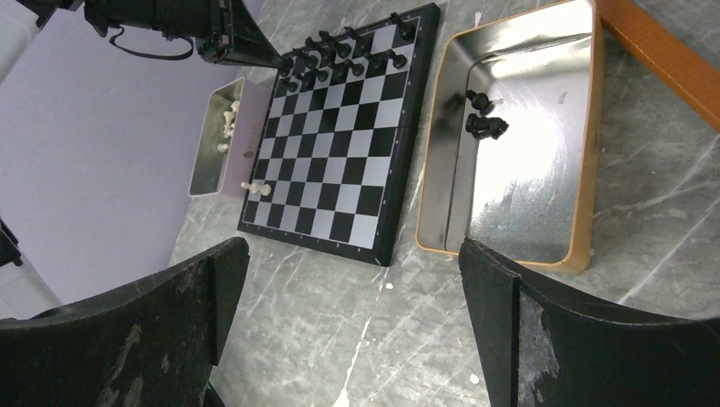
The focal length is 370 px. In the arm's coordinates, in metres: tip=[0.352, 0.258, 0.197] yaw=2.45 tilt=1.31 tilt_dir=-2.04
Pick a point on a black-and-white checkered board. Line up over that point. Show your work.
Black-and-white checkered board: at (340, 125)
Spot straight below the gripper: (516, 290)
Offset right in the picture ≈ -0.172 m
Offset up in the picture ≈ 0.206 m
Picture right, in the arm's axes = (cos(yaw), sin(yaw)) = (cos(2.45), sin(2.45)) = (-0.770, 0.638)
Picture up, in the arm's axes = (-sin(yaw), cos(yaw)) = (-0.638, -0.770)
Move = offset right * picture right + offset up * picture up = -0.172 * (-0.770, 0.638) + 0.206 * (-0.638, -0.770) = (0.001, -0.268) m
New position = tip + move = (0.352, 0.258) + (0.001, -0.268) = (0.353, -0.010) m
Distance to move = sqrt(0.001^2 + (-0.268)^2) = 0.268 m
Already lined up (within 0.02 m)? 0.268 >= 0.02, so no
